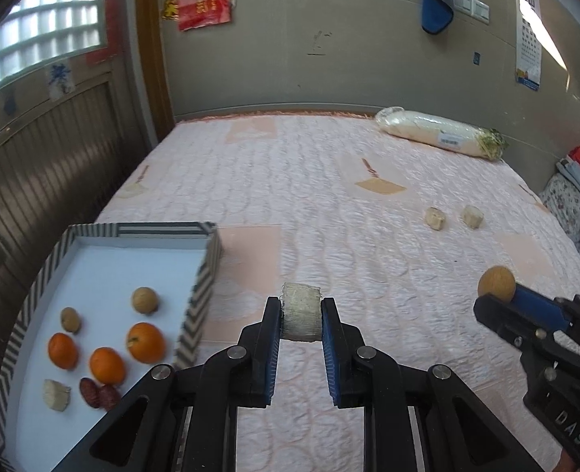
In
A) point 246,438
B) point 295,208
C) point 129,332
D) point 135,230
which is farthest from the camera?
point 295,208

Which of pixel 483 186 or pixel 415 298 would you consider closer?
pixel 415 298

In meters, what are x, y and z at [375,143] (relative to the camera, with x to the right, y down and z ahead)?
(0.164, -0.181, 0.442)

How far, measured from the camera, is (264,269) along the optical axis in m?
0.227

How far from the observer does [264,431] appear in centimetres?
12.6

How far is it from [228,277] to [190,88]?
70.0cm

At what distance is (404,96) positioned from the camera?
650mm

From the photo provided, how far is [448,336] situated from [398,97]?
752 millimetres

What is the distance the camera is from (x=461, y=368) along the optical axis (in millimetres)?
145

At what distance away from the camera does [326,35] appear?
53.5cm

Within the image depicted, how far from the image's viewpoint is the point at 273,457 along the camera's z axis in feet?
0.369

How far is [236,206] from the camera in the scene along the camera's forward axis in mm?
297

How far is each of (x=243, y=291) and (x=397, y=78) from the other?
30.34 inches

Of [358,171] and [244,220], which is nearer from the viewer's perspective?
[244,220]

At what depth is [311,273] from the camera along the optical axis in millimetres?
223

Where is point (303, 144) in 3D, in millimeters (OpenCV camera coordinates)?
(23, -165, 427)

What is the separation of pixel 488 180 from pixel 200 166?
0.533m

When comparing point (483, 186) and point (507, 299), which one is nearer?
point (507, 299)

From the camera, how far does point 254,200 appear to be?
1.000ft

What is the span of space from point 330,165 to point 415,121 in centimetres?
23.2

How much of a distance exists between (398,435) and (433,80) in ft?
2.949

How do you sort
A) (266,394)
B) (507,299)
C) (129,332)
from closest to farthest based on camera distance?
1. (266,394)
2. (507,299)
3. (129,332)

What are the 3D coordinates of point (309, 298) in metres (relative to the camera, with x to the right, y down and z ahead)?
(0.009, 0.029, 0.112)
